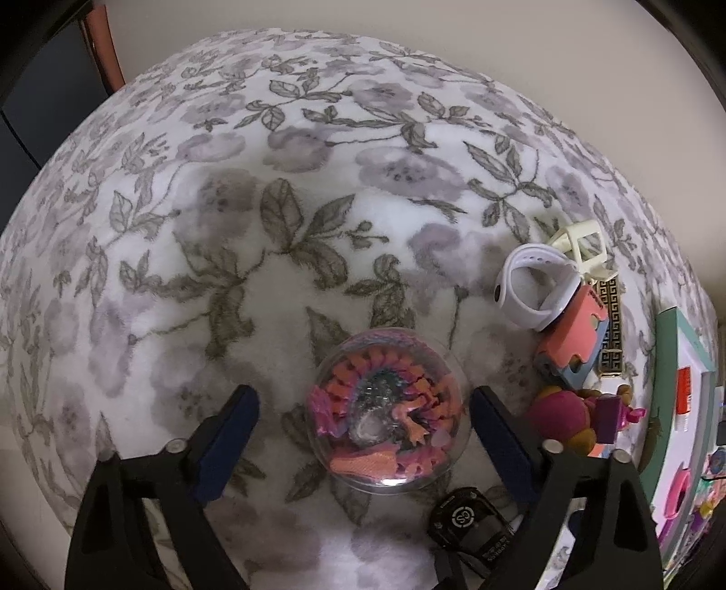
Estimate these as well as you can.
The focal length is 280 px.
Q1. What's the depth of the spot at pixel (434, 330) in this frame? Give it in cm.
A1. It's 14.4 centimetres away.

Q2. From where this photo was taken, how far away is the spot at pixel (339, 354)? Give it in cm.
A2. It's roughly 11.3 centimetres from the lens.

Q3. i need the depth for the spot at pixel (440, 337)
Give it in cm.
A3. About 14.3 centimetres.

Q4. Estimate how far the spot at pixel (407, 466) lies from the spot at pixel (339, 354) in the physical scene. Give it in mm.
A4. About 53 millimetres apart.

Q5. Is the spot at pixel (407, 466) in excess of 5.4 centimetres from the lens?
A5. yes

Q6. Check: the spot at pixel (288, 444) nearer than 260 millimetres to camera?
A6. yes

